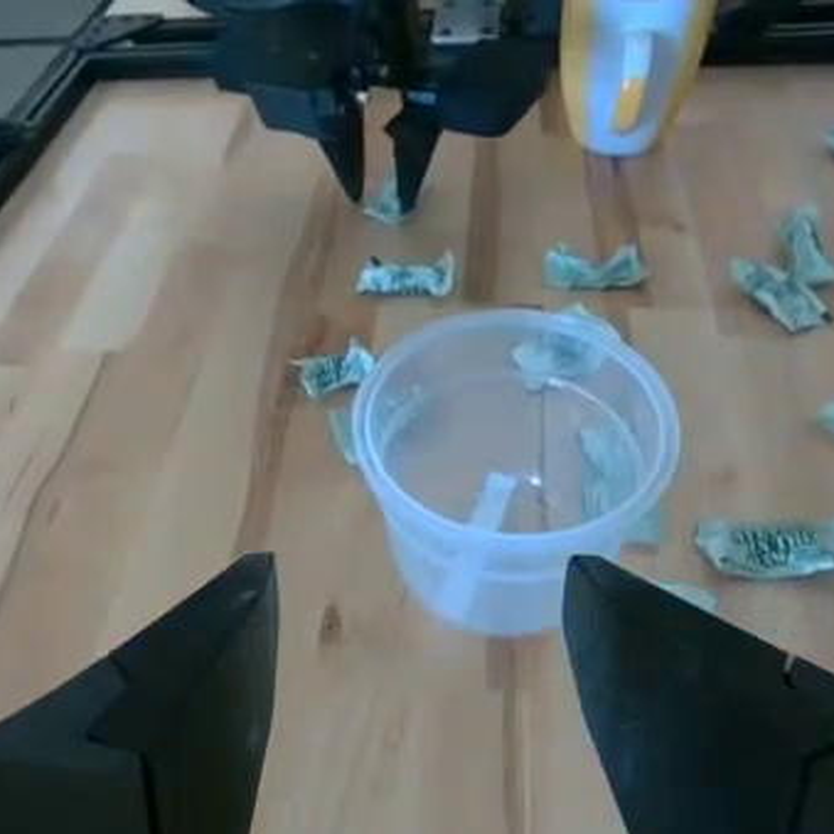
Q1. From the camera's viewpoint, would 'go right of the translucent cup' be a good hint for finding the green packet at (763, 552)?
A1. yes

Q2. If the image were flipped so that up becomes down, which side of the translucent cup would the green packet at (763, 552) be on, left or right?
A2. right

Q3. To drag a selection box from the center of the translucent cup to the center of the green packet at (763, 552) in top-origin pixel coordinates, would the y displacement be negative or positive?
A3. positive

